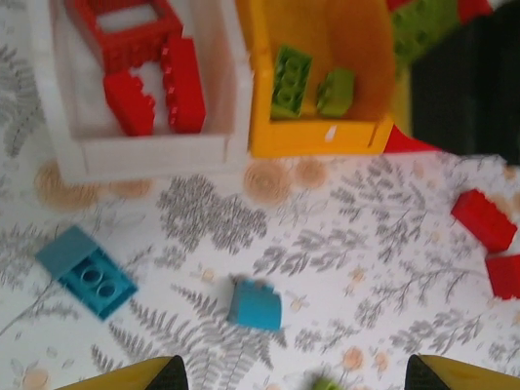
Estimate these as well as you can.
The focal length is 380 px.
If the image is split into two equal columns numbered 0 and 1 from the left, which holds the white bin seen at 149,156, column 1 or column 0?
Answer: Column 0.
Suppose something hits the blue brick seen at 88,273 on the side next to the blue wedge. Does the blue brick seen at 88,273 move right or left in the image?
Answer: Left.
If this photo were mirrored horizontally, would the blue brick seen at 88,273 appear to the right or left of the blue wedge?
Answer: Right.
If the picture stays fixed, which way must the frame move to put the white bin seen at 149,156 in the centre, right or left?
Answer: Left.
